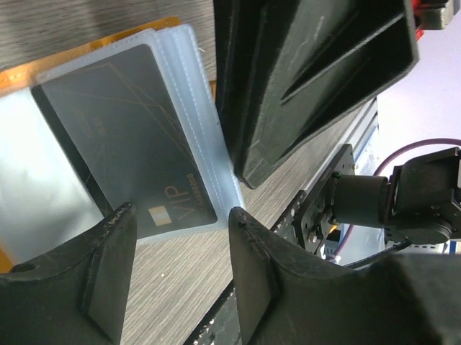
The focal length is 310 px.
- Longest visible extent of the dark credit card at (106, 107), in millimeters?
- 84 mm
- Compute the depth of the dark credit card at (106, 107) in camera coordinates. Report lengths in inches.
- 4.8 in
